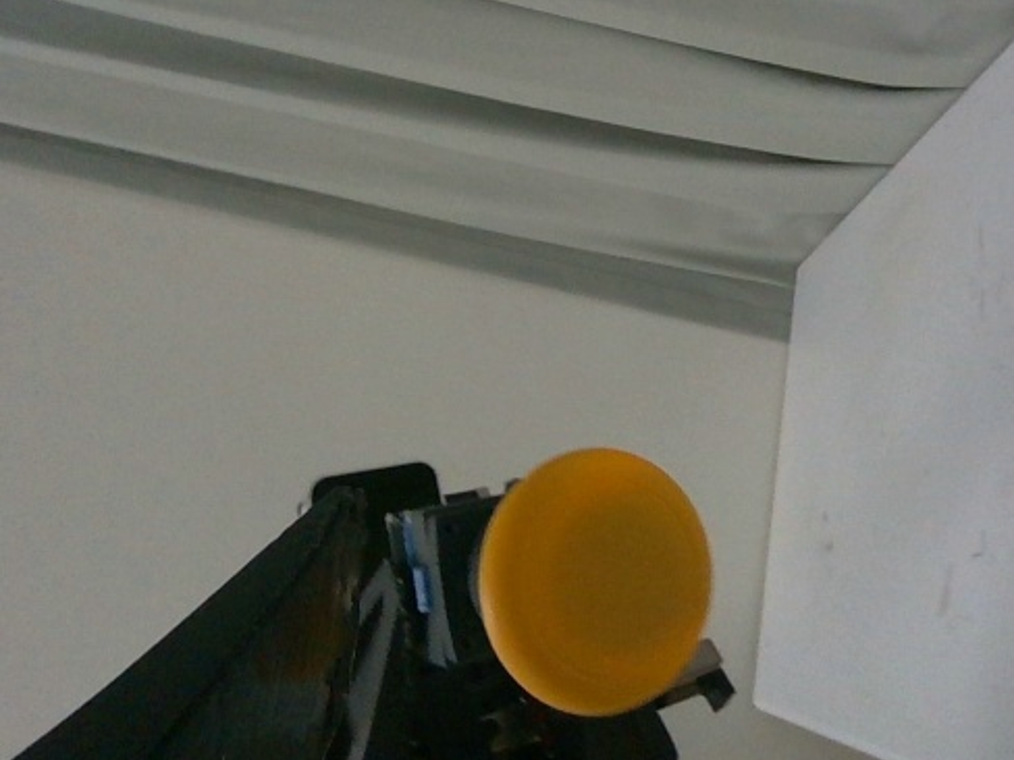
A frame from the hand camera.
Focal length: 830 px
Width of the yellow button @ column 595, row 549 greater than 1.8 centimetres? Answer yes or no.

yes

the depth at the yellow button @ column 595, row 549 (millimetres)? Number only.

120

